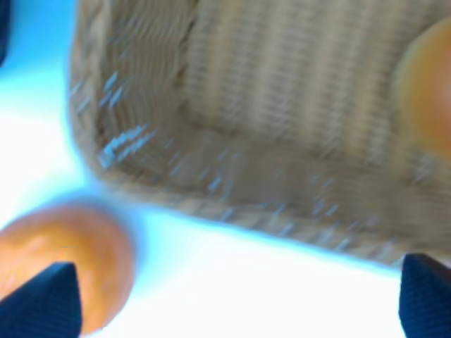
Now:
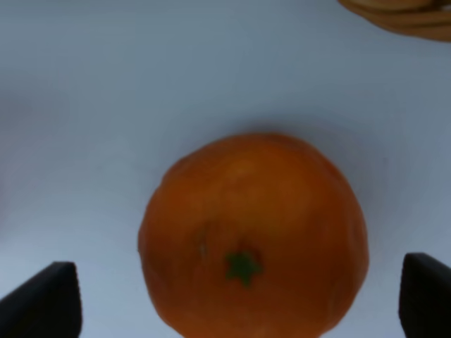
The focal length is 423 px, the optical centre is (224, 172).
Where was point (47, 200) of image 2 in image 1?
out of view
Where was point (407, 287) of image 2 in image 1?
on the gripper
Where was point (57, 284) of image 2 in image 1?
on the gripper
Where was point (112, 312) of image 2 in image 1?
out of view
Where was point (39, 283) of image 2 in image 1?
on the gripper
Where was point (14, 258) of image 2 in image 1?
out of view
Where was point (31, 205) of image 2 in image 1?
out of view
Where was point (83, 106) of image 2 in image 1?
out of view
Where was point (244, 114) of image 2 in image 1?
[75, 176]
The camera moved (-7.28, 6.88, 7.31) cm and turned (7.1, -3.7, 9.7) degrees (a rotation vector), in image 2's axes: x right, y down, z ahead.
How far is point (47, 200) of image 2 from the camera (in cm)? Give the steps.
In image 1: out of view, so can't triangulate
Estimated depth ≈ 18.1 cm
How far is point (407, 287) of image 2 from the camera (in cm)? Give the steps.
In image 1: it moves with the camera, so can't triangulate
Estimated depth ≈ 11.4 cm
